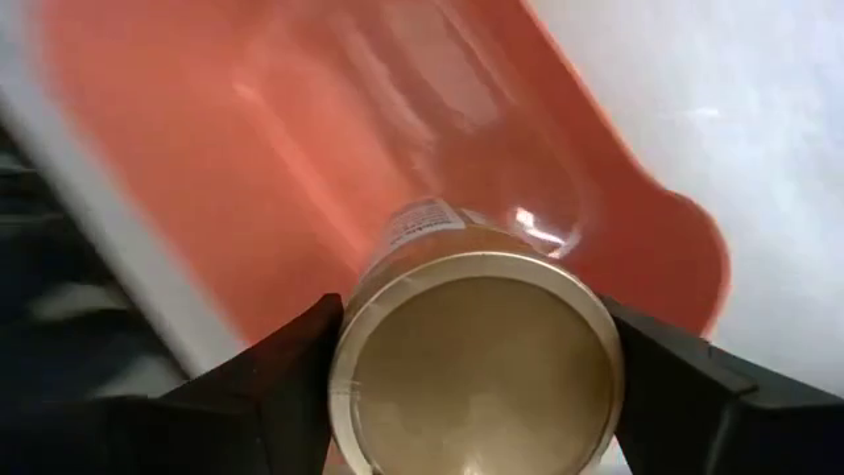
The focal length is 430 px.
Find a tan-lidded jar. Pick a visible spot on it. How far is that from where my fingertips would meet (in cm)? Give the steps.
Where the fingertips would meet: pixel (468, 311), depth: about 10.9 cm
Tan-lidded jar: pixel (476, 384), depth: about 8.3 cm
Forward = object depth - fingertip depth = 8.3 - 10.9 = -2.6 cm
Right of the fingertips: about -0.1 cm
Down from the fingertips: about 1.0 cm
Total distance = sqrt(forward^2 + right^2 + down^2) = sqrt((-2.6)^2 + (-0.1)^2 + 1.0^2) = 2.8 cm
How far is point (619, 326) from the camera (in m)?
0.09
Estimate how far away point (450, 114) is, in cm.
26.4
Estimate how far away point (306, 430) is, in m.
0.07
